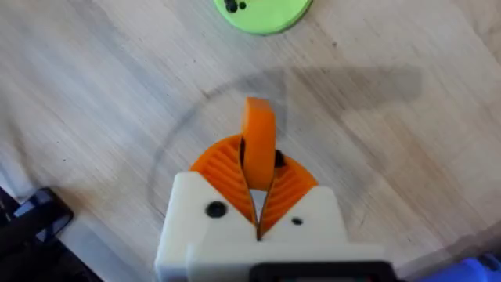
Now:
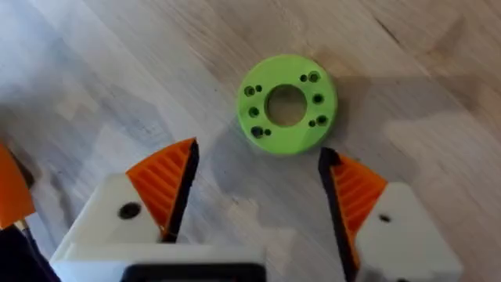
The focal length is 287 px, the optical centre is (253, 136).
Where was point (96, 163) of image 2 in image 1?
[40, 52]
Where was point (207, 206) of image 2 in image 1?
[174, 100]
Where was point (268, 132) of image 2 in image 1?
[243, 5]
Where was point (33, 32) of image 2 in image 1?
out of view
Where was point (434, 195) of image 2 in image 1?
[406, 81]
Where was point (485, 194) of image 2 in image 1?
[452, 79]
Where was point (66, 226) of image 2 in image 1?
[5, 131]
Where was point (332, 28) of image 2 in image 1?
out of view
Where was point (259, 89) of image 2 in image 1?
out of view
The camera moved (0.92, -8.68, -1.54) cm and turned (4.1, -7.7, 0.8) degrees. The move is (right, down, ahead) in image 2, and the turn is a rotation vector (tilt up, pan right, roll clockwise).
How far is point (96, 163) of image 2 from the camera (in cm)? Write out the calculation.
In image 1: (40, 52)
Lens distortion: small
With the camera's turn undone = (40, 52) rotated by (-4.1, 7.7, -0.8) degrees = (97, 82)
Parallax in y = 82 - 163 = -81 px
Pixels from centre = 82 - 136 = -54 px
Depth = (focal length * move down - pixels from centre * move ahead) / parallax = (287 * (-8.68) - (-54) * (-1.54)) / (-81) = (-2491.16 - 83.16) / (-81) = -2574.32 / (-81) = 31.8 cm
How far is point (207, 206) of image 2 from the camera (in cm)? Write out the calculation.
In image 1: (174, 100)
Lens distortion: small
With the camera's turn undone = (174, 100) rotated by (-4.1, 7.7, -0.8) degrees = (214, 122)
Parallax in y = 122 - 206 = -84 px
Pixels from centre = 122 - 136 = -14 px
Depth = (focal length * move down - pixels from centre * move ahead) / parallax = (287 * (-8.68) - (-14) * (-1.54)) / (-84) = (-2491.16 - 21.56) / (-84) = -2512.72 / (-84) = 29.9 cm
